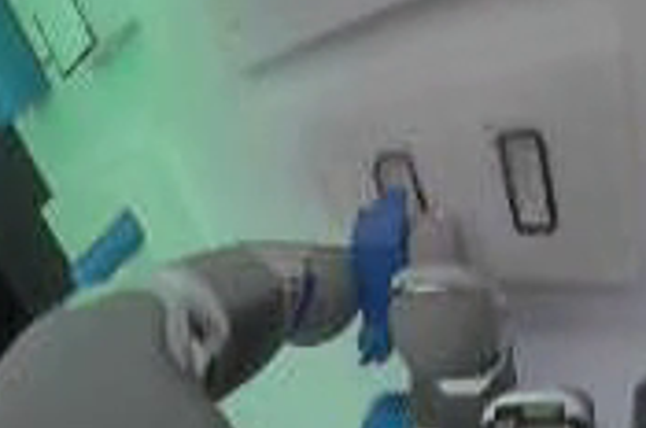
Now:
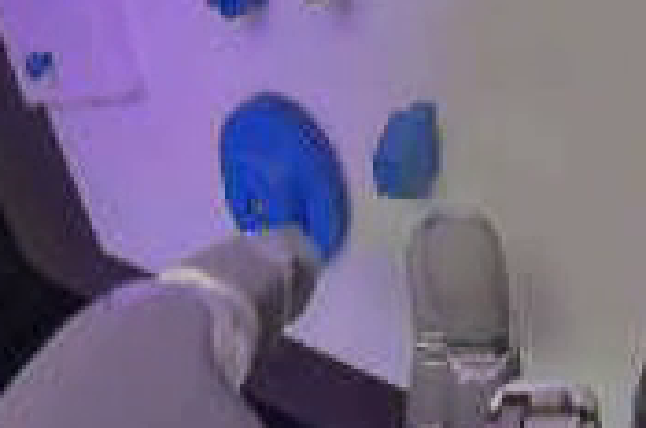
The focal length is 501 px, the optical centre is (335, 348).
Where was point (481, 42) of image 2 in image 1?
[616, 395]
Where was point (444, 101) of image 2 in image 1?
out of view
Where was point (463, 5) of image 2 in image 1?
[600, 370]
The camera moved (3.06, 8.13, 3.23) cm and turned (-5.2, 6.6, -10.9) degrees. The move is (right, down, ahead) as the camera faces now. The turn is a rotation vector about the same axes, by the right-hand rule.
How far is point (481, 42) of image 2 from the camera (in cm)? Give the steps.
In image 1: (616, 395)
Lens distortion: too large to triangulate
Depth: about 12.5 cm
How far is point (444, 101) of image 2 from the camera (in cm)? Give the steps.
In image 1: out of view, so can't triangulate
Depth: about 14.3 cm
